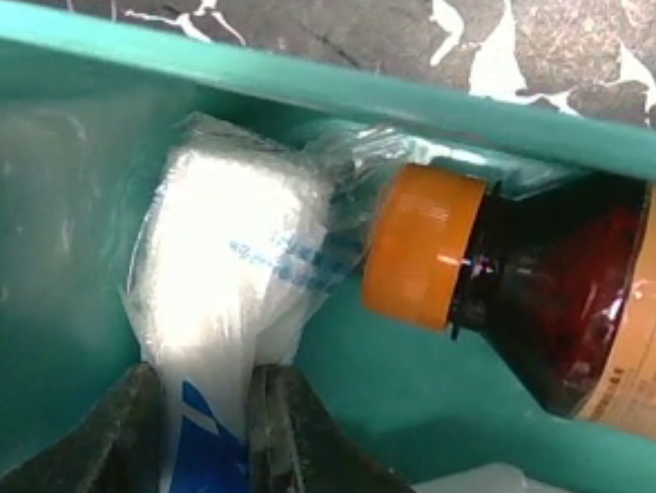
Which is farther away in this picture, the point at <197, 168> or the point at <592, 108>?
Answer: the point at <592, 108>
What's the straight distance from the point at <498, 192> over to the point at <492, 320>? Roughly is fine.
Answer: 2 cm
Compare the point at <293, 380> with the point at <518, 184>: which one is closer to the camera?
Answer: the point at <293, 380>
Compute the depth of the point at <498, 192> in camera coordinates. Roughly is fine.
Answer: 15 cm
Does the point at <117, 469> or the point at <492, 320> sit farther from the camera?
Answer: the point at <492, 320>
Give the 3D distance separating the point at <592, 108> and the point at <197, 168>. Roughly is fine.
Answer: 8 cm
